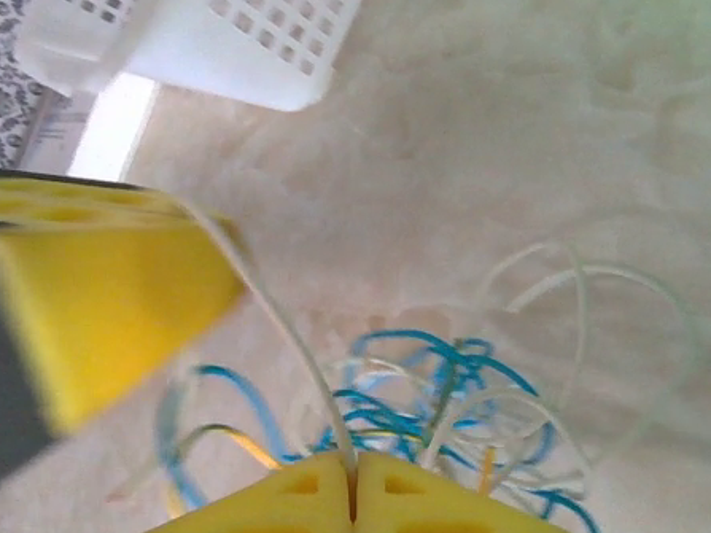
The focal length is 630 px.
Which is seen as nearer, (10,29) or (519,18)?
(519,18)

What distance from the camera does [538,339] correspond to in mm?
185

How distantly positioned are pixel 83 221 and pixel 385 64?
20.4cm

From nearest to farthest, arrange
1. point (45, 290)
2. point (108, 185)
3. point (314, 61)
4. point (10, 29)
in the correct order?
point (45, 290) < point (108, 185) < point (314, 61) < point (10, 29)

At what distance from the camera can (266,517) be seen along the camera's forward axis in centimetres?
7.2

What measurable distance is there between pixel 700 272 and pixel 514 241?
0.189 ft

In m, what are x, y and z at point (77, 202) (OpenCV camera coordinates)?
(-0.053, -0.012, 0.117)

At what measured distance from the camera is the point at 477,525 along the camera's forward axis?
71mm

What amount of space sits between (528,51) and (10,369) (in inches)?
7.58

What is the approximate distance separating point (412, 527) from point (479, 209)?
0.157m

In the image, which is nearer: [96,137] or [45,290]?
[45,290]

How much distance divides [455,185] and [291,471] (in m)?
0.161

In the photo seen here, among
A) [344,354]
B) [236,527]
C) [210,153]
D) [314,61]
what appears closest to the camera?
[236,527]

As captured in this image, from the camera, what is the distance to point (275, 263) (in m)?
0.295

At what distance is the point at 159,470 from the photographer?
31.4 cm

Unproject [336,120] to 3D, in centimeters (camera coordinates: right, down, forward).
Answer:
(-0.9, -6.9, 29.4)

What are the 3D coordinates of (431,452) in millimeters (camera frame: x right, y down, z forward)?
(23, 56, 189)

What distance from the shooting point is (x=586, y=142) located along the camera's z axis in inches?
7.58

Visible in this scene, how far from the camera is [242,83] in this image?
0.891ft

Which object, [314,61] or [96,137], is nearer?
[314,61]

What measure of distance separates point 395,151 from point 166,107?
26.5cm

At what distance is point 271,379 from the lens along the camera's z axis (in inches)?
10.68

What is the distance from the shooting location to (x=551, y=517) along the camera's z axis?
0.167 metres
